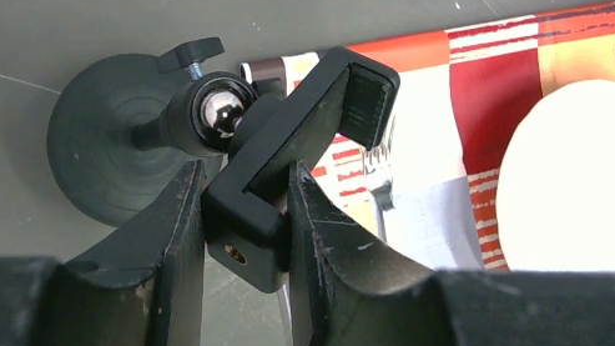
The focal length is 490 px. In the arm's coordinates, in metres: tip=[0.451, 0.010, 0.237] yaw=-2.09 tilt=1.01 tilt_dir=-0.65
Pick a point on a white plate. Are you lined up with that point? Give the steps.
White plate: at (566, 194)
Where the gripper would land if lowered vertically: (247, 176)
Offset right in the image ≈ 0.325 m
Offset up in the image ≈ -0.016 m
Image right, in the arm's axes = (cos(yaw), sin(yaw)) = (cos(-2.09), sin(-2.09)) = (-0.496, -0.868)
Image up, in the arm's axes = (-sin(yaw), cos(yaw)) = (0.868, -0.496)
Move = offset right × image right + offset up × image up = 0.325 × (-0.496, -0.868) + (-0.016) × (0.868, -0.496) = (-0.175, -0.274) m
New position = tip + move = (0.451, 0.010) + (-0.175, -0.274) = (0.276, -0.264) m
Length of the move = √((-0.175)² + (-0.274)²) = 0.325 m
Lined up (within 0.02 m)? 0.325 ≥ 0.02, so no
